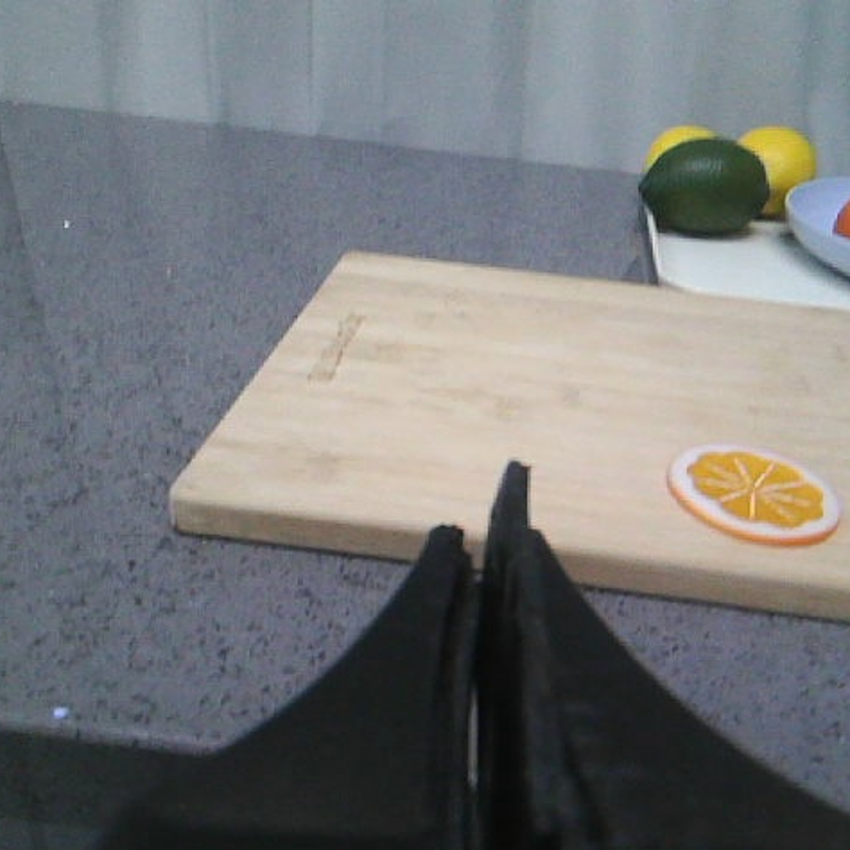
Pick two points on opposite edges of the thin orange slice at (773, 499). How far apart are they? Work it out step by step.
Real span ≈ 5.8 cm
Edge pixels: (669, 470), (838, 518)
Span in the image = sqrt((838 - 669)^2 + (518 - 470)^2) = 176 px
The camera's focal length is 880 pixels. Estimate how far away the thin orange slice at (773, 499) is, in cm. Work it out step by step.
Distance from the camera = focal length * real span / span in the image = 880 * 5.8 / 176 = 29.0 cm
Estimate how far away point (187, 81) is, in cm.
77.4
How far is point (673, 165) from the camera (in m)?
0.594
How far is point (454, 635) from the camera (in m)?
0.098
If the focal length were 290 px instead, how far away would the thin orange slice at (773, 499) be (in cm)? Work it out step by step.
Distance from the camera = focal length * real span / span in the image = 290 * 5.8 / 176 = 9.6 cm
